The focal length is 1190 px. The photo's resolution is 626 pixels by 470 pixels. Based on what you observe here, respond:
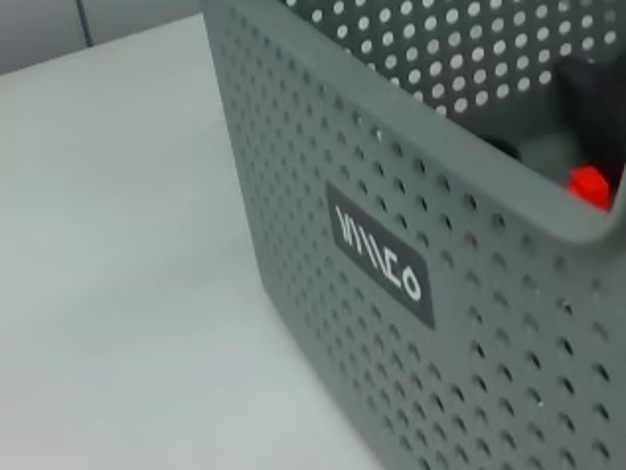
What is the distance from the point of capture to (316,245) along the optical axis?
0.363 metres

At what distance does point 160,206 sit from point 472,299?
29.7cm

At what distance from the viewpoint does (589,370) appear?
246mm

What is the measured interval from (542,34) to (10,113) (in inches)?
11.90

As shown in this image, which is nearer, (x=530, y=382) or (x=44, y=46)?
(x=530, y=382)

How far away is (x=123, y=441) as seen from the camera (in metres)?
0.420

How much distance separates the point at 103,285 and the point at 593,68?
8.82 inches

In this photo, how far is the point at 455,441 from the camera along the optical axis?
0.316 meters

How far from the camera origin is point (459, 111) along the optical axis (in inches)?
20.67

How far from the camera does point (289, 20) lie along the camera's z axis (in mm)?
317

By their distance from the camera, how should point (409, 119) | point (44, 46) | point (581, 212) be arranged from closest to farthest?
point (581, 212) → point (409, 119) → point (44, 46)

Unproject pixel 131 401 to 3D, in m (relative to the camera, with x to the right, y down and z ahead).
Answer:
(-0.067, 0.062, 0.438)

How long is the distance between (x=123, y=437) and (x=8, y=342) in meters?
0.084

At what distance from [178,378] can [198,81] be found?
0.258 metres

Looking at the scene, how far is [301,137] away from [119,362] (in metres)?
0.155

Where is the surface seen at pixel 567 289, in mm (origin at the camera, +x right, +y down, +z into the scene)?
(49, 10, 240)

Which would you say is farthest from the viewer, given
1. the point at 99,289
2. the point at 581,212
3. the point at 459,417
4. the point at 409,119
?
the point at 99,289

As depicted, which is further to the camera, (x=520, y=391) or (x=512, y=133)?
(x=512, y=133)

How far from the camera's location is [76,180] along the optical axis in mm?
585

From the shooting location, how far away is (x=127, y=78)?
0.680m

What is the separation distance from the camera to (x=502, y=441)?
0.293 meters

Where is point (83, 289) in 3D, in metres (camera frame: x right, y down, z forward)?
(-0.098, 0.023, 0.505)

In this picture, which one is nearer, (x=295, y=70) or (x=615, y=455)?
(x=615, y=455)
